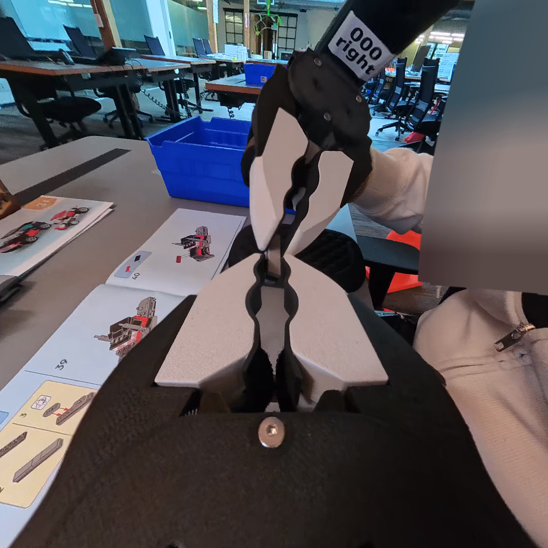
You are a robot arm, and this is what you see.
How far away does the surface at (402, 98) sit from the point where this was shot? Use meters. 3.633 meters, roughly.
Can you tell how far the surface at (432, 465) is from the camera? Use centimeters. I'd say 4.4 centimeters.
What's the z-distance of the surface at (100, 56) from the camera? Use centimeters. It's about 193.8 centimeters away.
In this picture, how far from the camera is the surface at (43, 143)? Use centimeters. 265.8 centimeters, roughly.
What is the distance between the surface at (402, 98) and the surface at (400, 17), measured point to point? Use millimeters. Somewhere around 4803 millimeters.
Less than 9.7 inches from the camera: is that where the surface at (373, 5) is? Yes
